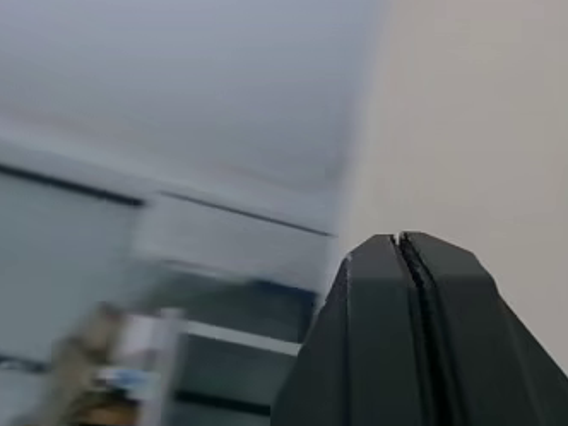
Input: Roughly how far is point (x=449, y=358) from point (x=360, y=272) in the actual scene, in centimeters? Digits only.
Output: 1.7
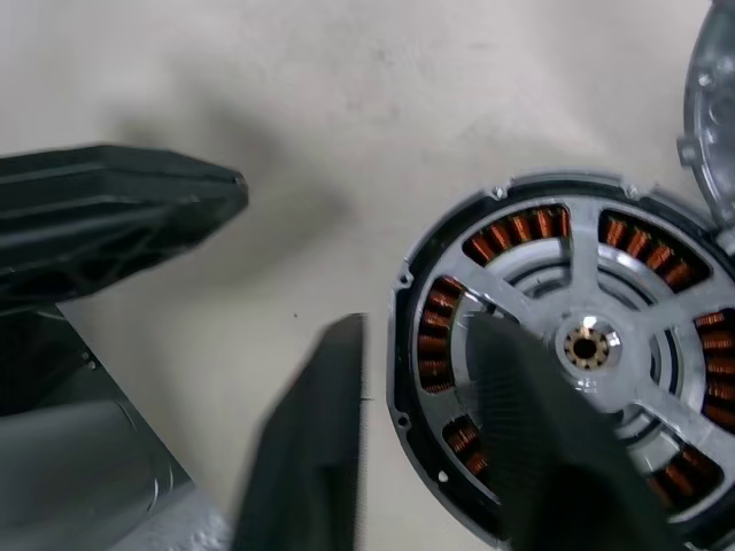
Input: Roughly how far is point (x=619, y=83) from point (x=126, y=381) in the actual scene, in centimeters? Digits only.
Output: 19.0
